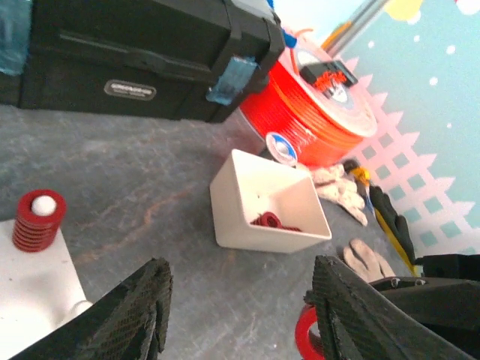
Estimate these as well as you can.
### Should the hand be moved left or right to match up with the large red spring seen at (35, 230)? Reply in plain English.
Horizontally, the large red spring seen at (35, 230) is offset from the gripper to the left.

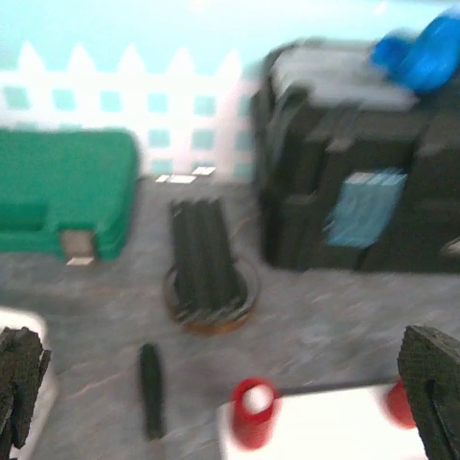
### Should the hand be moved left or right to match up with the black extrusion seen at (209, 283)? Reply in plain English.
Horizontally, the black extrusion seen at (209, 283) is offset from the gripper to the left.

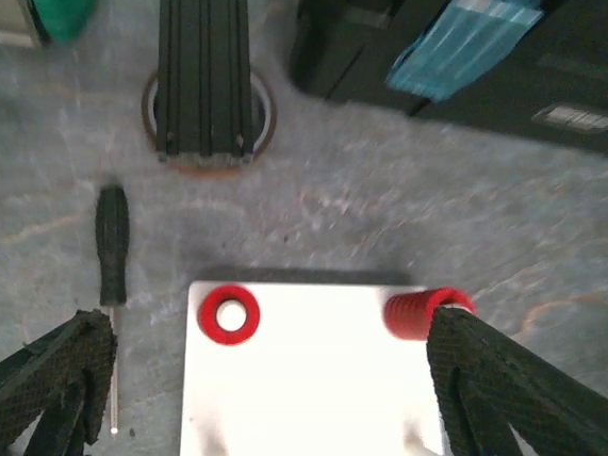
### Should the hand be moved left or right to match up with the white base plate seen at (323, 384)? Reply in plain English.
Horizontally, the white base plate seen at (323, 384) is offset from the gripper to the right.

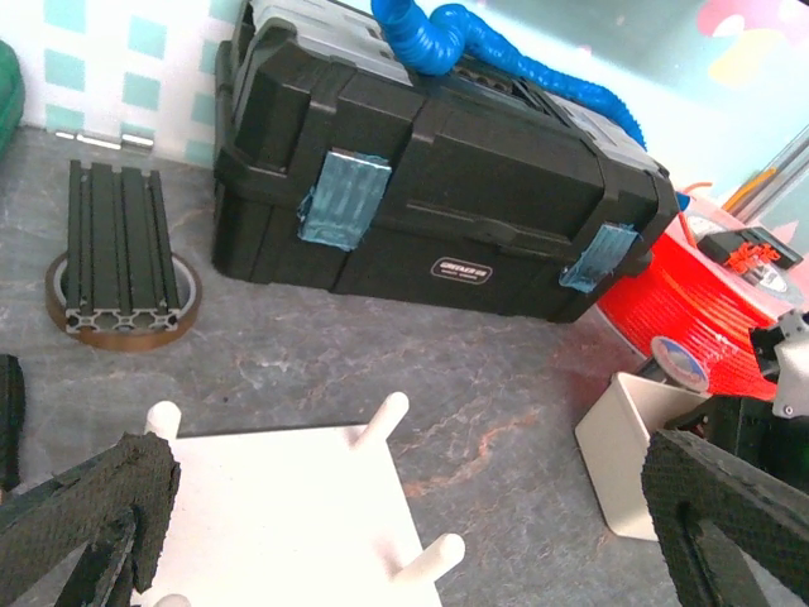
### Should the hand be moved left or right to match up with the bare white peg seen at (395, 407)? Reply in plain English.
Horizontally, the bare white peg seen at (395, 407) is offset from the gripper to the left.

